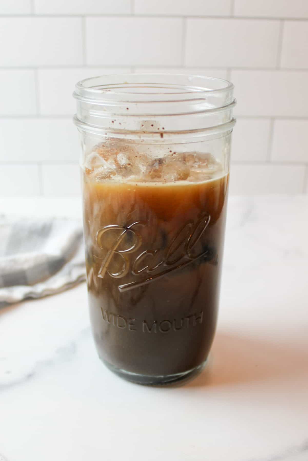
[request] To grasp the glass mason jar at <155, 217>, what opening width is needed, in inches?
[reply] 2.9 inches
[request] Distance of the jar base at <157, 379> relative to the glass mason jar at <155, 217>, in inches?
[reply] 3.8 inches
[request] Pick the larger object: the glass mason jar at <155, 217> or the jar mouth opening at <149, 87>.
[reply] the glass mason jar
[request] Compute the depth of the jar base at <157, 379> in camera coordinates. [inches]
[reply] 15.6 inches
